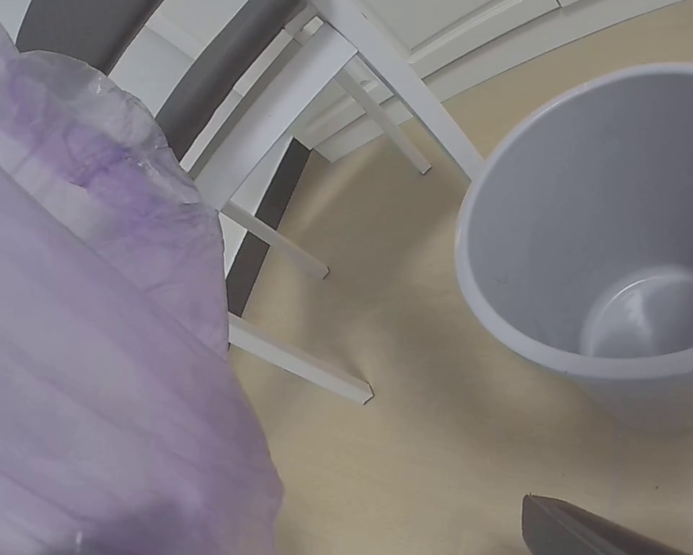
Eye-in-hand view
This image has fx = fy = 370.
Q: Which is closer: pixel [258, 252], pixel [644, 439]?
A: pixel [644, 439]
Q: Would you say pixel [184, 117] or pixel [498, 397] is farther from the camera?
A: pixel [498, 397]
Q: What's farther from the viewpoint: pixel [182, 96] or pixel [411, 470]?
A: pixel [411, 470]
